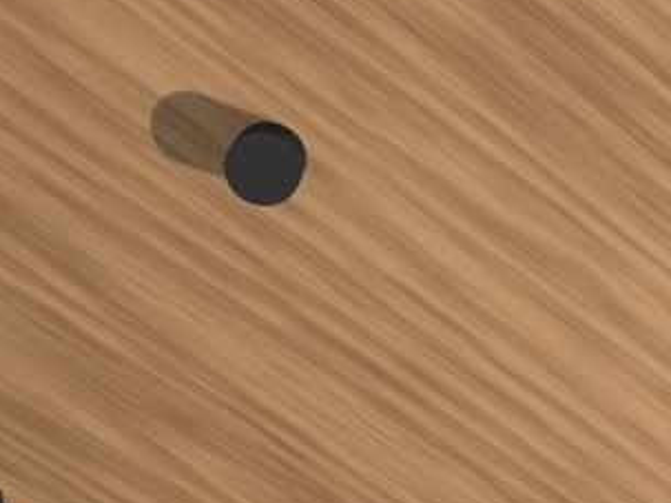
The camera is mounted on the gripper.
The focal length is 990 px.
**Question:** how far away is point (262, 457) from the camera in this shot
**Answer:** From where the picture was taken, point (262, 457) is about 42.1 cm away.

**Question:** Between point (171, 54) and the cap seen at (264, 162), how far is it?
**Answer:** The segment joining the cap seen at (264, 162) and point (171, 54) has a length of 5.1 cm.

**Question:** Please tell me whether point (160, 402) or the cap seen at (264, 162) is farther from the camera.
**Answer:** Comparing point (160, 402) with the cap seen at (264, 162), the object at greater depth is point (160, 402).

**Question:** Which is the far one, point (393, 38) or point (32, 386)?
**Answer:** When point (393, 38) and point (32, 386) are compared by camera distance, the farther is point (32, 386).

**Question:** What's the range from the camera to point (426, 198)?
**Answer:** From the lens, point (426, 198) is about 37.1 cm away.

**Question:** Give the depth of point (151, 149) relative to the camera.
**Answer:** Point (151, 149) sits 37.5 cm from the camera.

